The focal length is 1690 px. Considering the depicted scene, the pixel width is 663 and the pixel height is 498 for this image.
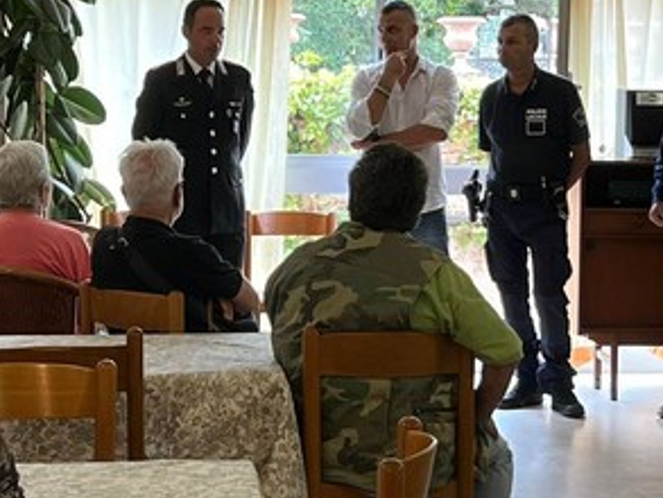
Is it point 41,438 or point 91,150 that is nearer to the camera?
point 41,438

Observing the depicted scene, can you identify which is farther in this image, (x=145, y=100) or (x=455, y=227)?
(x=455, y=227)

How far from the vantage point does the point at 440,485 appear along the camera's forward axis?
406 centimetres

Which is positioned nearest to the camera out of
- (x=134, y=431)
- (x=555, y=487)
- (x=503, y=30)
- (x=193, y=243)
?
(x=134, y=431)

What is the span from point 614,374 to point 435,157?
1328 mm

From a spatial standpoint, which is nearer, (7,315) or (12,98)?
(7,315)

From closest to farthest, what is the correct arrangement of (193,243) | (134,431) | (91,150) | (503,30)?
1. (134,431)
2. (193,243)
3. (503,30)
4. (91,150)

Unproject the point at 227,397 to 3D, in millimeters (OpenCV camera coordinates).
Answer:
(-241, 344, 3913)

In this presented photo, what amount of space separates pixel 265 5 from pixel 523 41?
181 centimetres

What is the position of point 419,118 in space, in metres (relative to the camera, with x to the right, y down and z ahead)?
(0.38, -0.56, 7.20)

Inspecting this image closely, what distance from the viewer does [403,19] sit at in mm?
7033

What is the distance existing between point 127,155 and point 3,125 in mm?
3721

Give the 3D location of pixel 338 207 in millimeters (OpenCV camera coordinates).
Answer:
(36, -220, 8867)

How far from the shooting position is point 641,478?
6110 mm

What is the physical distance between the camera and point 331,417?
13.1 ft

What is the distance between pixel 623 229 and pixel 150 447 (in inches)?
179

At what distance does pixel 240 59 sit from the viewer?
8.46 m

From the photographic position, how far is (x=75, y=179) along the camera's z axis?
8058mm

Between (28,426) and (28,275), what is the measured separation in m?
0.70

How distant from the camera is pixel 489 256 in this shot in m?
7.45

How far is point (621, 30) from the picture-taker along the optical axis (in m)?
8.58

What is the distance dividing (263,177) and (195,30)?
5.88ft

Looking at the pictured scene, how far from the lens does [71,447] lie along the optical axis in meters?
3.93
